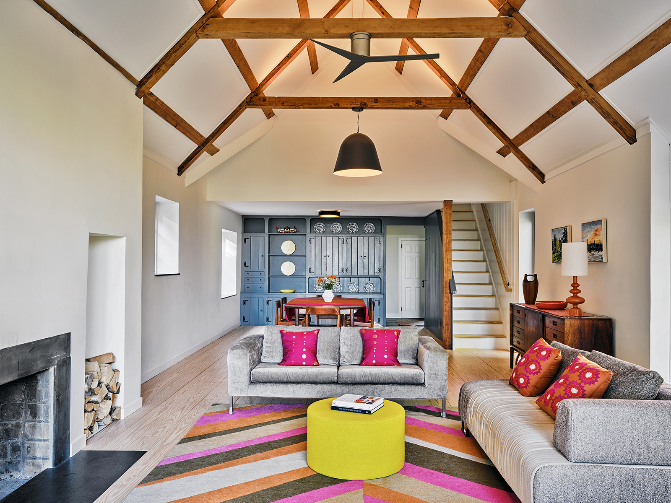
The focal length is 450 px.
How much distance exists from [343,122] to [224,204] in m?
2.58

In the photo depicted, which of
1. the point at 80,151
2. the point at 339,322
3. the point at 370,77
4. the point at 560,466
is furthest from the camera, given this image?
the point at 370,77

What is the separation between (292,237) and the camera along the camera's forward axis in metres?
10.2

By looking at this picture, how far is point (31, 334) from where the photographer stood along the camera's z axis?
111 inches

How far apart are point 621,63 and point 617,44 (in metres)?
0.17

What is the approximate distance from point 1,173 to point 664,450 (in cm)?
373

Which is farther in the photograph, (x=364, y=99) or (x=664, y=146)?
(x=364, y=99)

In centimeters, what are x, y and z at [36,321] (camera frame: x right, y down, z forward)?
(-189, 44, 286)

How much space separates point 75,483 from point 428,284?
23.3ft

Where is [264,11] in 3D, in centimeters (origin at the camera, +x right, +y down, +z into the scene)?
(-76, -256, 484)

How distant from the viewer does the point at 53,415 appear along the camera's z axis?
3.00m

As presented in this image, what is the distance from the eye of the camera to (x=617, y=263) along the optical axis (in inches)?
175

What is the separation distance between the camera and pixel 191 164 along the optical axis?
6219 mm

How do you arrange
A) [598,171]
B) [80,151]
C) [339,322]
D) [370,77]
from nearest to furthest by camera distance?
[80,151] < [598,171] < [339,322] < [370,77]

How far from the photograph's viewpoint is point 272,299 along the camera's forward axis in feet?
32.5

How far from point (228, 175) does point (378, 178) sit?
2.47m

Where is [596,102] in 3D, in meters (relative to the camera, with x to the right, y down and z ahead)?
(2.38, -1.36, 4.12)

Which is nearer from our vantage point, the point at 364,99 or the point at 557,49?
the point at 557,49

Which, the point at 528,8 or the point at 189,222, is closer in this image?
the point at 528,8

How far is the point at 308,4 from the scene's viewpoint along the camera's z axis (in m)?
5.41

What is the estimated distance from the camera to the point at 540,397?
2953 millimetres

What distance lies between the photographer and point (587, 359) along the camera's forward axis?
2.98 m

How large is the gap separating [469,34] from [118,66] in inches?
121
